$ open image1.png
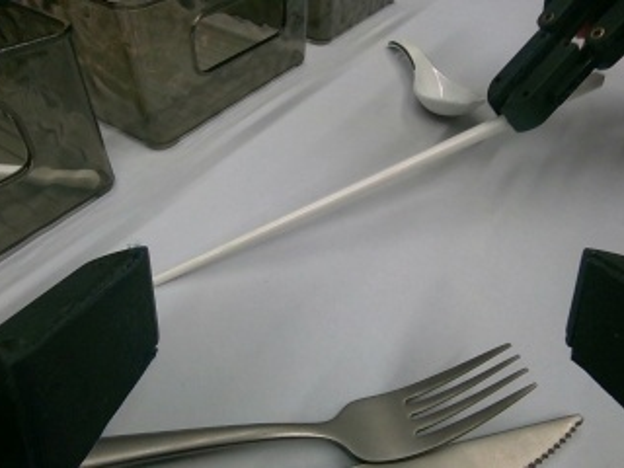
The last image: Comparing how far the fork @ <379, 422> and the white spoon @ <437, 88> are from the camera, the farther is the white spoon.
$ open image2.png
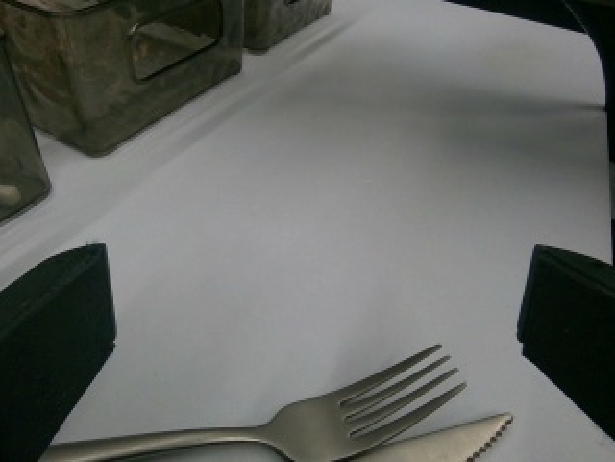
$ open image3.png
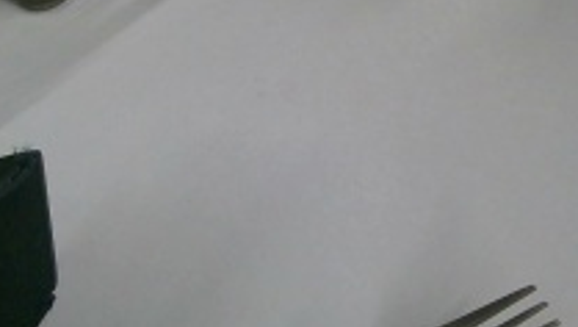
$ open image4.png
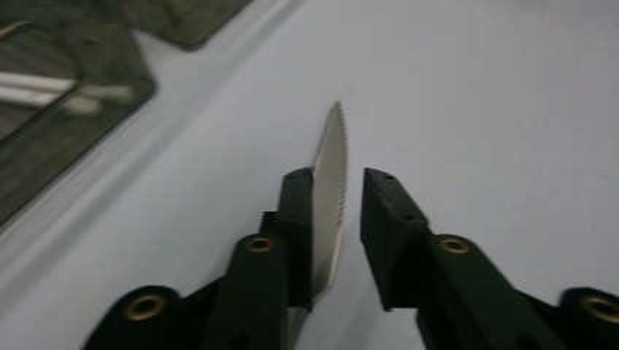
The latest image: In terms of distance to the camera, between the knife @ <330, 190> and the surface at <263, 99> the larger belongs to the surface at <263, 99>.
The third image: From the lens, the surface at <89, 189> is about 0.18 meters away.
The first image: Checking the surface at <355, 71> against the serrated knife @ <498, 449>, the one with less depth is the serrated knife @ <498, 449>.
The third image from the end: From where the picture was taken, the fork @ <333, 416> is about 0.14 meters away.
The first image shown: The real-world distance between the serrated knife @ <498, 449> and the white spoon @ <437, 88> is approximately 0.22 meters.
